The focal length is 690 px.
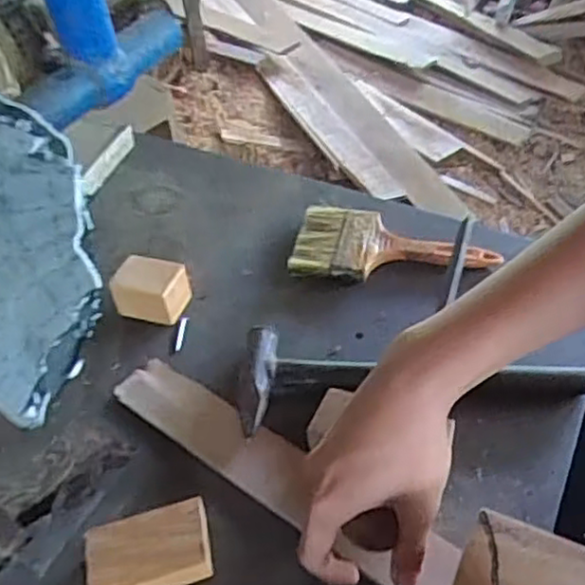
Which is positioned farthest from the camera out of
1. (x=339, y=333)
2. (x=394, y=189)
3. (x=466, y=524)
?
(x=394, y=189)

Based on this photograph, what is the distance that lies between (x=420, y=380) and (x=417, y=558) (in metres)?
0.111

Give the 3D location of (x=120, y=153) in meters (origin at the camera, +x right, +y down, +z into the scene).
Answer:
(-0.169, -0.140, 0.738)

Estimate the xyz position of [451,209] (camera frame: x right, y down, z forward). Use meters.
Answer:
(0.456, -0.238, 1.929)

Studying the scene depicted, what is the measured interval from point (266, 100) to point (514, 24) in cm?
98.6

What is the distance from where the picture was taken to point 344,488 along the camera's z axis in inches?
15.10

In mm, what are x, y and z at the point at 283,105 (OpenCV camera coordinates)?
(-22, -604, 2296)

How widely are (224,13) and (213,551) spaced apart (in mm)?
2605

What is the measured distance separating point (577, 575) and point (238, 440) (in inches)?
9.94

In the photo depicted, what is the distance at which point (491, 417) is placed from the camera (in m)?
0.502

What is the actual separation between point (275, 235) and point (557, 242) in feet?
1.058

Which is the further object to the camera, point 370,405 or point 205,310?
point 205,310

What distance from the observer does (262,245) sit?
0.659m

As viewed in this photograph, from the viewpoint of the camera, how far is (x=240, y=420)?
51.7 centimetres

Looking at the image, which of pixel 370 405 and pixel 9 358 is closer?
pixel 9 358

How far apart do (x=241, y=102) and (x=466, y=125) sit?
0.730 meters

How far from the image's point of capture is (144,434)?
52.1 cm

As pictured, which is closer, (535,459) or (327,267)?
(535,459)

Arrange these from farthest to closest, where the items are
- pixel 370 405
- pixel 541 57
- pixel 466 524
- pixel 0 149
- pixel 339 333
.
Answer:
1. pixel 541 57
2. pixel 339 333
3. pixel 466 524
4. pixel 370 405
5. pixel 0 149

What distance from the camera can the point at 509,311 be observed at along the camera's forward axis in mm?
377

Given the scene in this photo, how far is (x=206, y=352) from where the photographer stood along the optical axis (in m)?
0.589

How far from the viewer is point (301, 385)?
1.745 ft

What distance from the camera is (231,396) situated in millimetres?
543
